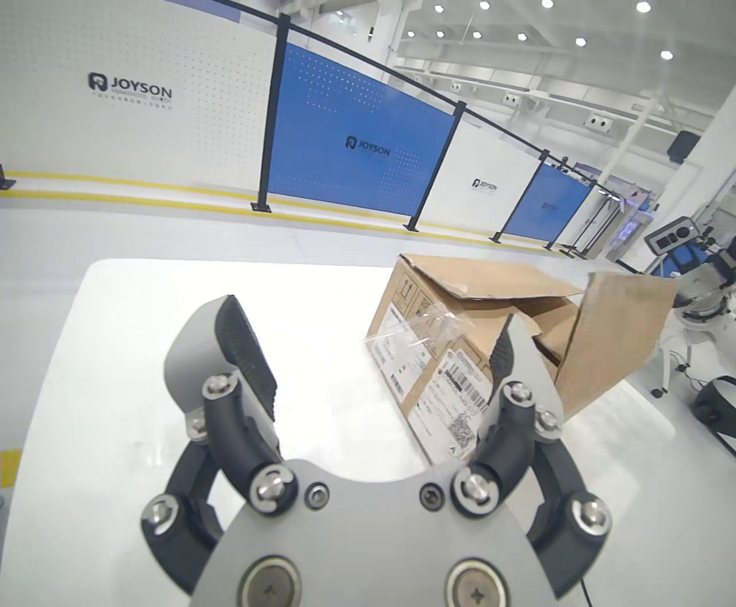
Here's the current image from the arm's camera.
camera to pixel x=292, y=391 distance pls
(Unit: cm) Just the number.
34.1
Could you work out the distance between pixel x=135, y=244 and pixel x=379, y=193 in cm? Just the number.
184.2
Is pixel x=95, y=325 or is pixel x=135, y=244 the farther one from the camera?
pixel x=135, y=244
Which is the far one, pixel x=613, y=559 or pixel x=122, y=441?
pixel x=613, y=559
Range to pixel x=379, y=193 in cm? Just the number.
248.0
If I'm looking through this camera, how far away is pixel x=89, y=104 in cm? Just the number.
132.7
